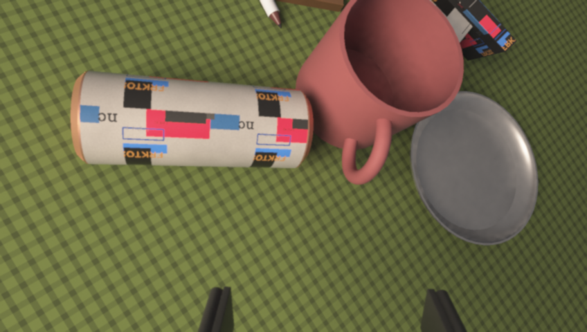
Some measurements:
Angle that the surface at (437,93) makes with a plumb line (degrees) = 0
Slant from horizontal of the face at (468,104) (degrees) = 34
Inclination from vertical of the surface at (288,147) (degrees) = 46
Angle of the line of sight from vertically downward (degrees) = 22
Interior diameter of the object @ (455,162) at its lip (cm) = 13
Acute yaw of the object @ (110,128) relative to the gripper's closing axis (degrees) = 3
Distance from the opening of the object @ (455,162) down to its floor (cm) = 1
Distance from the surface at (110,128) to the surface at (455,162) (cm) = 27
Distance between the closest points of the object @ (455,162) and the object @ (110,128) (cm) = 10
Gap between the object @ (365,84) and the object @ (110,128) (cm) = 1
